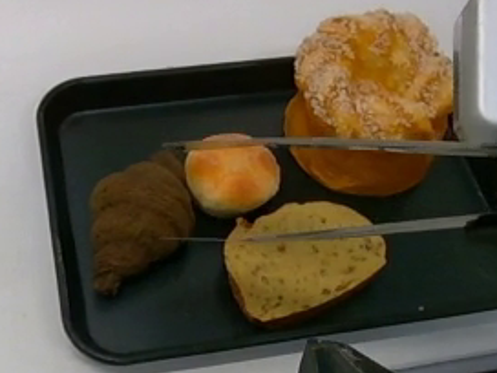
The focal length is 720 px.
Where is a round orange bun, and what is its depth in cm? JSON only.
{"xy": [231, 180], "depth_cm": 49.3}
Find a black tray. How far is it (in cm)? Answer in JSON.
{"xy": [101, 125], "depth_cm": 55.8}
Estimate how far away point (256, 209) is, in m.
0.522
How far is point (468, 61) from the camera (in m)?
0.191
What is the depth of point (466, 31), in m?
0.191
